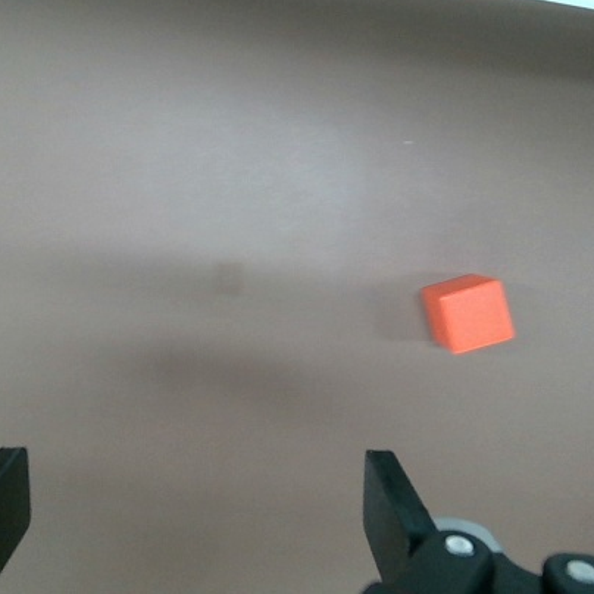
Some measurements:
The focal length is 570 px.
Find the distance between the orange cube at column 466, row 308 and the camera.
A) 451 mm B) 261 mm
A
With respect to the gripper, is the orange cube at column 466, row 308 located on the left or on the right?
A) right B) left
A
